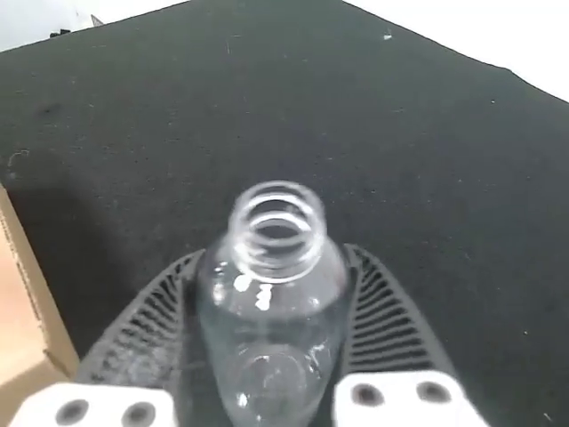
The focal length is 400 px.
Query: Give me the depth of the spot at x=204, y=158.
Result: around 0.255 m
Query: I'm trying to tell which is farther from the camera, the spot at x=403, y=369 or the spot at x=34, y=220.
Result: the spot at x=34, y=220
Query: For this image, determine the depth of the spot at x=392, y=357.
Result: around 0.088 m
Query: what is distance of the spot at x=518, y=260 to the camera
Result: around 0.207 m
